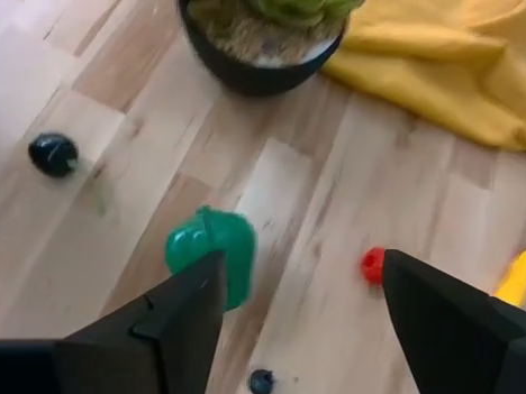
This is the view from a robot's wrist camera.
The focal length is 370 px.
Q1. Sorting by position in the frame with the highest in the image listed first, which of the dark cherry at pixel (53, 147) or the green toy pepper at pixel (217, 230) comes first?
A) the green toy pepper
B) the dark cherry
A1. B

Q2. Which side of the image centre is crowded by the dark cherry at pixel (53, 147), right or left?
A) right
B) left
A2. B

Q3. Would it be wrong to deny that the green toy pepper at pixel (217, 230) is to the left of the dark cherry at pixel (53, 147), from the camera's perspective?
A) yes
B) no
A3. B

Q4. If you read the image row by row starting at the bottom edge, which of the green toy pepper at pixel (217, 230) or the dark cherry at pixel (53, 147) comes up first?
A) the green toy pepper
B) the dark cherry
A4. A

